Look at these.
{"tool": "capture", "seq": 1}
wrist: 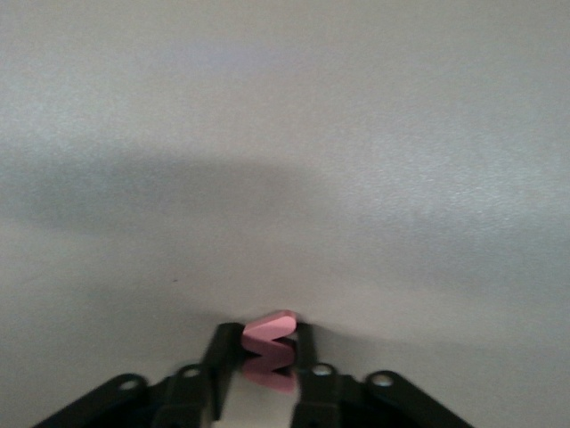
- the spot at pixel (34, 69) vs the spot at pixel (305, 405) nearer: the spot at pixel (305, 405)
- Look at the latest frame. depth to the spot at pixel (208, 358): 5.0 inches
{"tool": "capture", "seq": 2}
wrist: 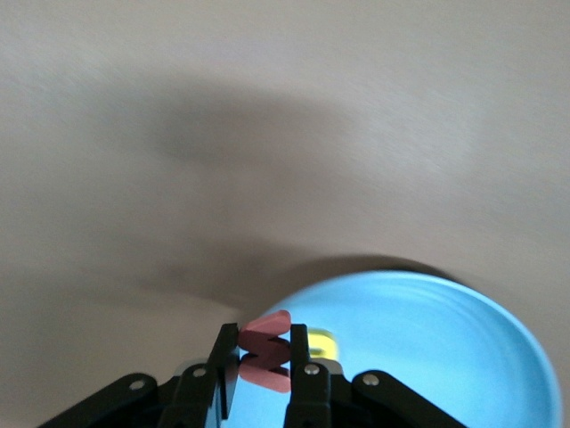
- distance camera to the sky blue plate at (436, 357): 8.5 inches
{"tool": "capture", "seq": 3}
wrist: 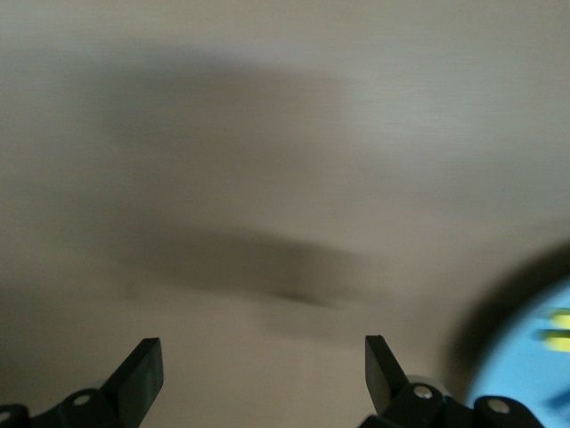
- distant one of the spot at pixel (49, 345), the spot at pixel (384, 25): the spot at pixel (49, 345)
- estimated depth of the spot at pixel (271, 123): 6.8 inches
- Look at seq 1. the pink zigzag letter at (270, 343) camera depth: 5.9 inches
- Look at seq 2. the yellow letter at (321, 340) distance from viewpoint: 8.3 inches
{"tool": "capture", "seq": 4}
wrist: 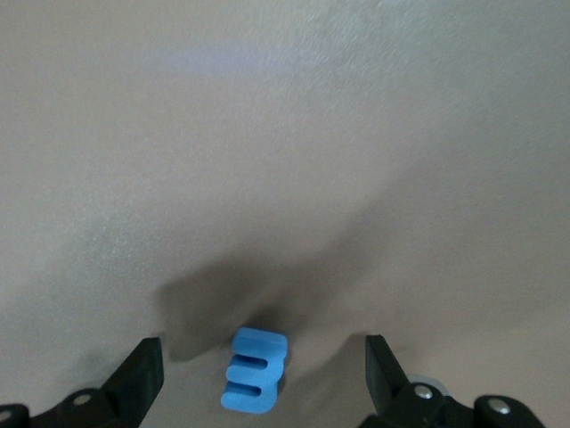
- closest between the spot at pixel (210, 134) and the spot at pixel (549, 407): the spot at pixel (210, 134)
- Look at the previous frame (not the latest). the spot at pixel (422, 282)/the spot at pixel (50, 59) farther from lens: the spot at pixel (422, 282)
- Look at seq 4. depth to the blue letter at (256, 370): 5.9 inches
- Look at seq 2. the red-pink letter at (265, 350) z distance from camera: 5.8 inches
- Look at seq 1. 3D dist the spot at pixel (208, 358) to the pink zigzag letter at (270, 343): 1.3 inches
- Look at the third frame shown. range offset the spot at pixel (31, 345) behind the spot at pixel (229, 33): 2.2 inches
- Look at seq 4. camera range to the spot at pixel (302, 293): 6.0 inches
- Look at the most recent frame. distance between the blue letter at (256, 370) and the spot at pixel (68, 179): 4.5 inches
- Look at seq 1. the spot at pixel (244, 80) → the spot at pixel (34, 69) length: 3.7 inches
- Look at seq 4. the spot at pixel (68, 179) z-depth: 5.6 inches
